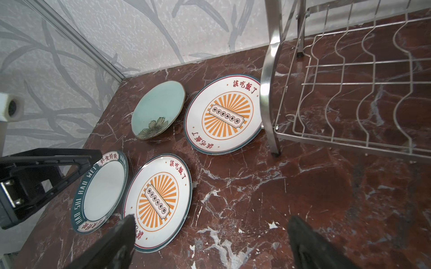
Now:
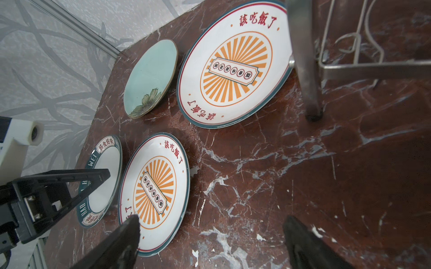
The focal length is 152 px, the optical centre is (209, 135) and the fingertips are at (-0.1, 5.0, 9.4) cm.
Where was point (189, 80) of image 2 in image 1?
[194, 116]
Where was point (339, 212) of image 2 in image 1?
[286, 211]
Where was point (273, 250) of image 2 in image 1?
[248, 238]
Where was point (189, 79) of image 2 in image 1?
[194, 115]
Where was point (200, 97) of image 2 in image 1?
[202, 130]
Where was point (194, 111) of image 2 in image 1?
[197, 140]
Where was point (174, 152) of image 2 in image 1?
[178, 169]
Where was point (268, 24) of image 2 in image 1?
[251, 91]
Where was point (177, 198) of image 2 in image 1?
[179, 206]
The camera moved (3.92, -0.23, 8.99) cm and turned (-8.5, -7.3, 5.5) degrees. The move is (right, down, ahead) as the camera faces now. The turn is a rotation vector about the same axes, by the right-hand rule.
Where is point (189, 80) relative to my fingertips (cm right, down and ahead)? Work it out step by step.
In image 1: (194, 116)
Lens distortion: small
Corrected for the turn = (194, 116) rotated by (8.5, 7.3, -5.5) degrees = (210, 93)
Parallax in x = 210 - 189 = 21 px
Pixels from centre = 210 - 209 = 1 px
Depth = (focal length × move right - pixels from centre × move ahead) / parallax = (152 × 3.92 - 1 × 8.99) / 21 = (595.84 - 8.99) / 21 = 586.85 / 21 = 27.9 cm
Right of the camera ≈ -3.7 cm
Down from the camera ≈ -9.5 cm
From the fingertips = (right, down, depth) - fingertips = (-3.7, -9.5, 27.9) - (-0.1, 5.0, 9.4) = (-3.6, -14.5, 18.5) cm
Would the fingertips close on that exact spot? no
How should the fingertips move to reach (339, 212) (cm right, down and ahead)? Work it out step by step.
In image 1: (286, 211)
Lens distortion: small, but non-square pixels can throw off triangulation
Estimated depth ≈ 13.2 cm
Right of the camera ≈ 11.3 cm
Down from the camera ≈ 6.2 cm
From the fingertips = (right, down, depth) - fingertips = (11.3, 6.2, 13.2) - (-0.1, 5.0, 9.4) = (11.4, 1.2, 3.8) cm
Would the fingertips close on that exact spot? no
